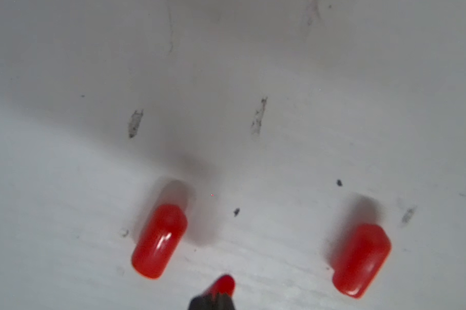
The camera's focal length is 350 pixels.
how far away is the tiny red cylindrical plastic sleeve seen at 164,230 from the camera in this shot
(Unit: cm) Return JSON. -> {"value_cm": 11}
